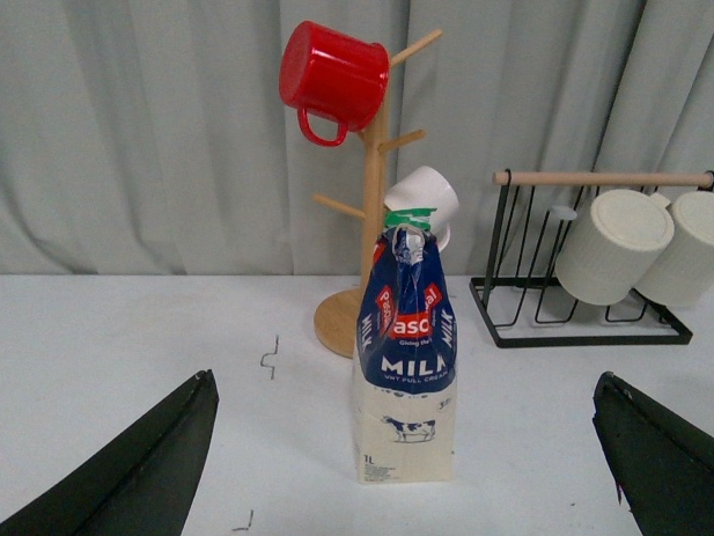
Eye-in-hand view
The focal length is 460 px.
> Where along the depth axis is the spot at pixel x=340, y=242, counting from the camera?
Approximately 58.6 centimetres
> Find the distance between the spot at pixel x=282, y=145 and the spot at pixel x=366, y=48.
Approximately 17.4 centimetres
> Does the camera see the spot at pixel x=366, y=48 at a greater distance than the spot at pixel x=417, y=390?
Yes
